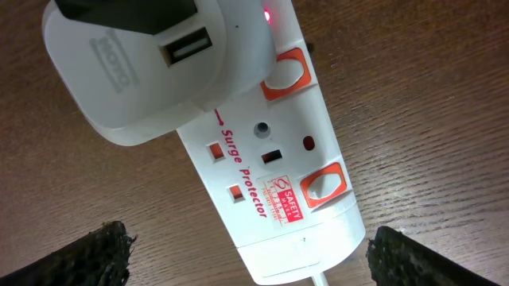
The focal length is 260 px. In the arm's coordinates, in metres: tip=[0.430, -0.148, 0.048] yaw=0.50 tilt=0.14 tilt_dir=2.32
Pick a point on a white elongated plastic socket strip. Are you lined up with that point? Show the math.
White elongated plastic socket strip: at (270, 183)
Going straight down, the gripper lands at: (254, 199)
Offset right in the image ≈ 0.007 m
Offset up in the image ≈ 0.009 m
Image right, in the arm's axes = (cos(yaw), sin(yaw)) = (cos(0.50), sin(0.50)) = (0.878, 0.479)
Image up, in the arm's axes = (-sin(yaw), cos(yaw)) = (-0.479, 0.878)
Move = offset right * image right + offset up * image up = 0.007 * (0.878, 0.479) + 0.009 * (-0.479, 0.878) = (0.002, 0.011) m
Goal = tip + move = (0.430, -0.148) + (0.002, 0.011) = (0.432, -0.137) m
Length of the move = sqrt(0.002^2 + 0.011^2) = 0.011 m
Lined up (within 0.02 m)? 0.011 < 0.02, so yes
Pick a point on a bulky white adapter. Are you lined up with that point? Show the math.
Bulky white adapter: at (151, 64)
Going straight down, the gripper lands at: (254, 199)
Offset right in the image ≈ -0.028 m
Offset up in the image ≈ 0.061 m
Image right, in the arm's axes = (cos(yaw), sin(yaw)) = (cos(0.50), sin(0.50)) = (0.878, 0.479)
Image up, in the arm's axes = (-sin(yaw), cos(yaw)) = (-0.479, 0.878)
Move = offset right * image right + offset up * image up = -0.028 * (0.878, 0.479) + 0.061 * (-0.479, 0.878) = (-0.054, 0.040) m
Goal = tip + move = (0.430, -0.148) + (-0.054, 0.040) = (0.376, -0.108) m
Length of the move = sqrt((-0.054)^2 + 0.040^2) = 0.067 m
Lined up (within 0.02 m)? 0.067 >= 0.02, so no
